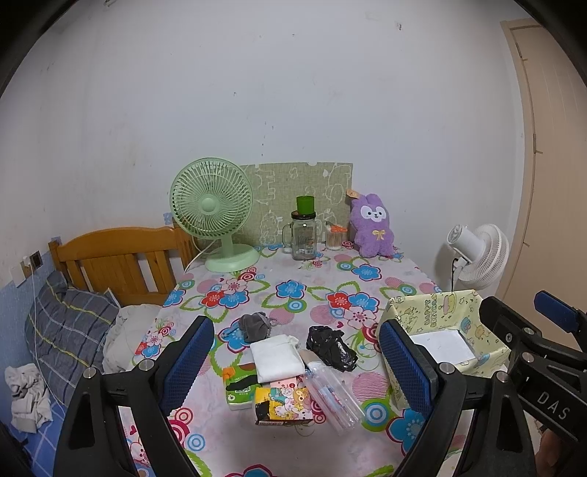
Prompt: How much distance separates the camera from the surface at [441, 243]?
Response: The camera is 86.0 centimetres from the surface at [441, 243].

Prompt: Estimate the camera's range to the surface at [246, 145].
Response: Estimated at 65.7 centimetres.

Prompt: How far is the surface at [328, 237] from where the picture was taken?
Response: It's about 73.9 centimetres away.

Prompt: How far does the camera sit from the surface at [395, 87]?
Response: 57.9 centimetres or so.

Prompt: How much farther away does the surface at [189, 145] sit than the surface at [189, 378]?
Response: It's 55.3 centimetres deeper.

Prompt: what depth is the surface at [149, 385] at
Response: Depth: 5.6 centimetres.

